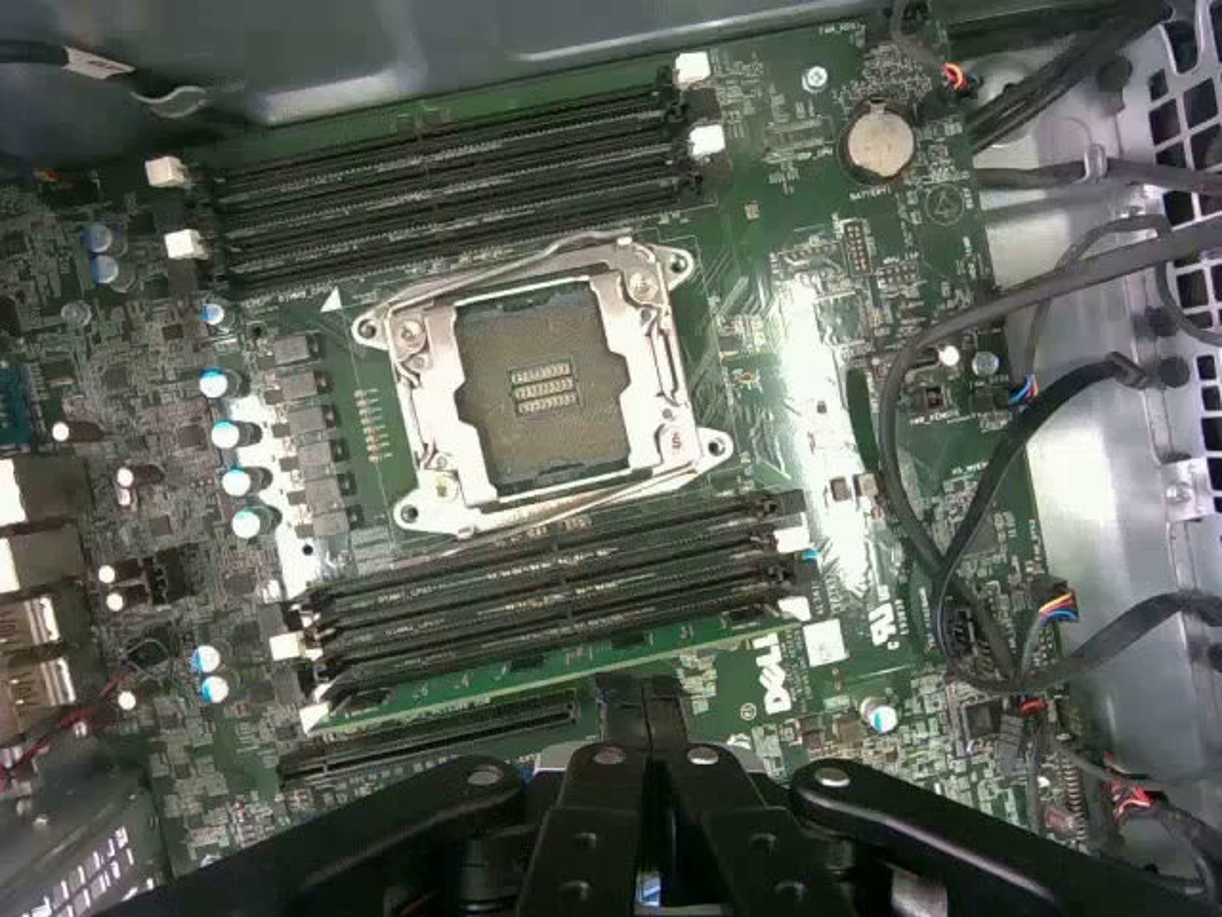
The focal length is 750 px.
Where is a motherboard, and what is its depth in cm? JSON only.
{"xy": [447, 409], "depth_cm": 22.4}
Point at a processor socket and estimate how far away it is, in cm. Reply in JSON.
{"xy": [537, 363], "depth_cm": 22.3}
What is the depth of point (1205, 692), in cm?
23.7
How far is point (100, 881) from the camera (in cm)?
21.7
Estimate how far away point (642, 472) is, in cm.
22.6
